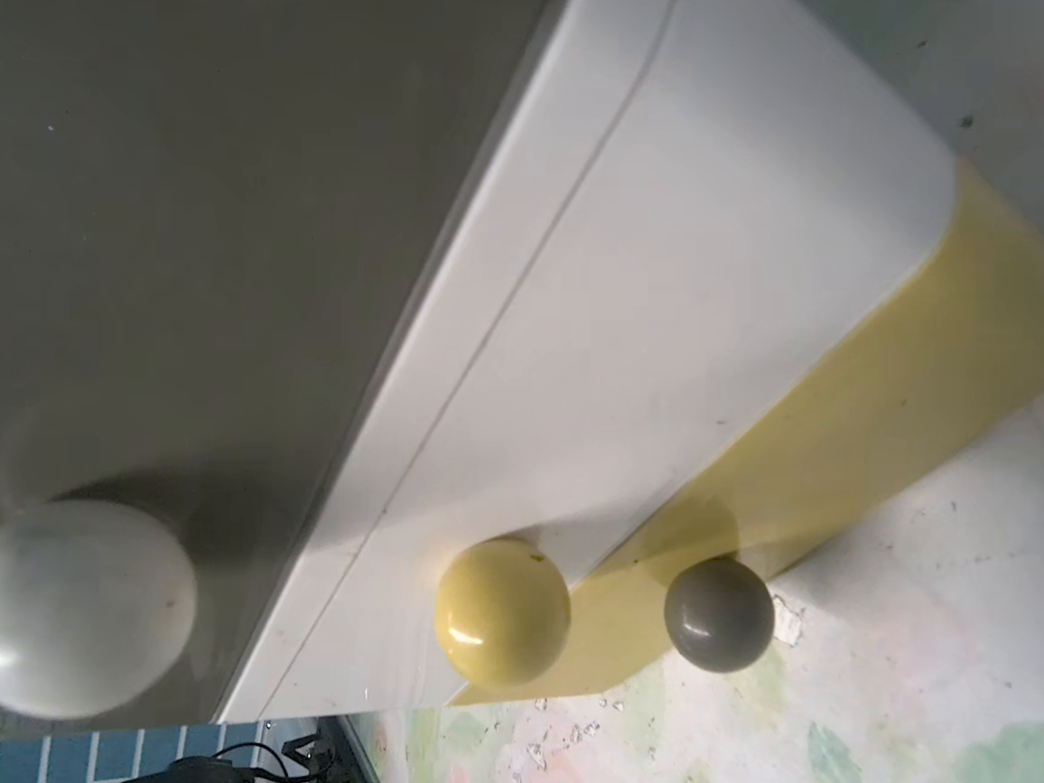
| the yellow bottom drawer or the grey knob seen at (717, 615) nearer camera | yellow bottom drawer |
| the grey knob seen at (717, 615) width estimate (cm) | 3 |
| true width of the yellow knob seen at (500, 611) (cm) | 3 |
